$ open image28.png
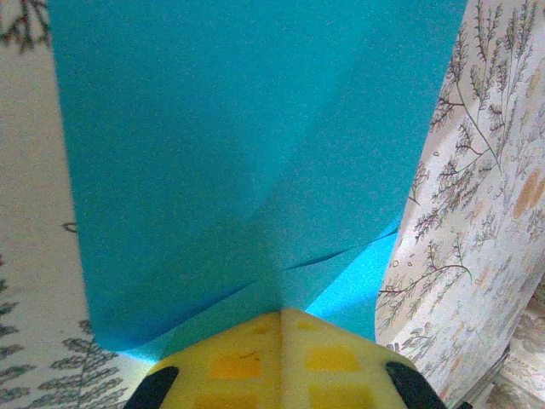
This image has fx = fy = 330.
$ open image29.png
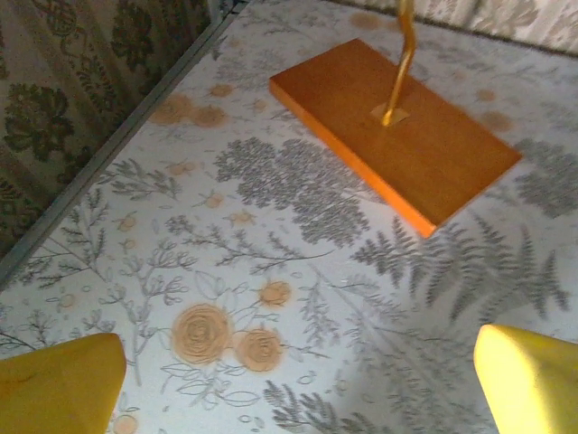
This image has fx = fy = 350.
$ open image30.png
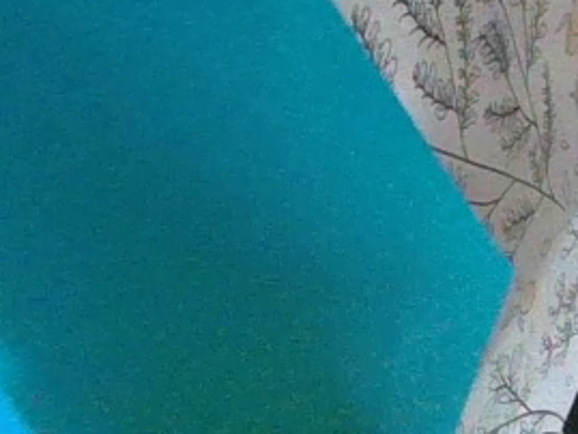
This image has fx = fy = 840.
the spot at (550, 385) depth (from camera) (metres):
0.238
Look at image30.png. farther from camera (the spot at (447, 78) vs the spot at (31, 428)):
spot at (447, 78)
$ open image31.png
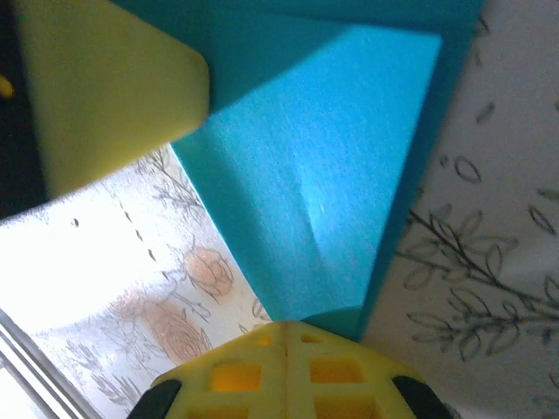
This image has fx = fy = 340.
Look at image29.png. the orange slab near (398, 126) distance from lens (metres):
0.317
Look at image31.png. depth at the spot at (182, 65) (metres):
0.070
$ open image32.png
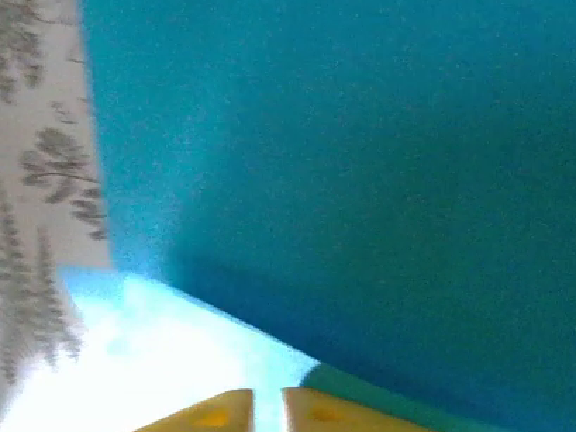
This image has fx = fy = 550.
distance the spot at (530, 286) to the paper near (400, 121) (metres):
0.027
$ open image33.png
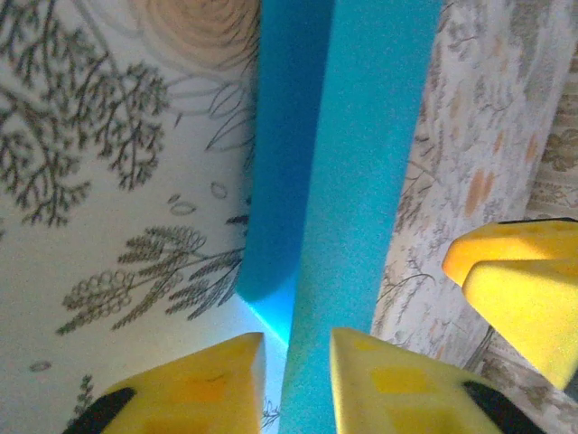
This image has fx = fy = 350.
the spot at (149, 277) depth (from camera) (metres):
0.077
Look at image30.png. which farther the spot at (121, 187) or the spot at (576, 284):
spot at (576, 284)
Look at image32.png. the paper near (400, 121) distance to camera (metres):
0.073
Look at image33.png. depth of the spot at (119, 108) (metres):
0.063
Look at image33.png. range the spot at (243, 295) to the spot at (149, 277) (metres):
0.030
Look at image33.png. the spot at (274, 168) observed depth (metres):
0.090
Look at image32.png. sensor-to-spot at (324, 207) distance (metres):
0.086
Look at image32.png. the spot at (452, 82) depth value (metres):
0.067
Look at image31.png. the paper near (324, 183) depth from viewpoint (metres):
0.072
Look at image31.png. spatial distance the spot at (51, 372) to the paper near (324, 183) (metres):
0.239
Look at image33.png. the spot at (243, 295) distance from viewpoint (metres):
0.100
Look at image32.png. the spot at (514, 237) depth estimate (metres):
0.070
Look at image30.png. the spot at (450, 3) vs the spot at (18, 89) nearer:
spot at (18, 89)
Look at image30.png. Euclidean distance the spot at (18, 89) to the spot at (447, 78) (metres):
0.101
